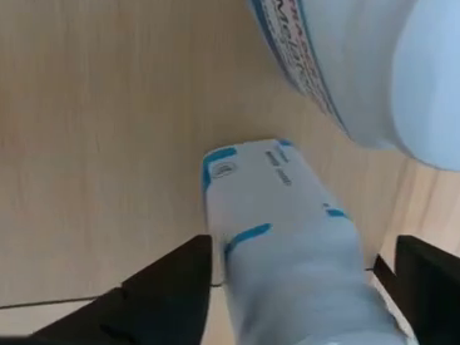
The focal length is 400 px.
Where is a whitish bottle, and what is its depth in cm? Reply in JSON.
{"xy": [286, 254], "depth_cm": 9.6}
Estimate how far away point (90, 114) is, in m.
0.13
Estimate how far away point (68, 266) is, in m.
0.15
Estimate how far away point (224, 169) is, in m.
0.13
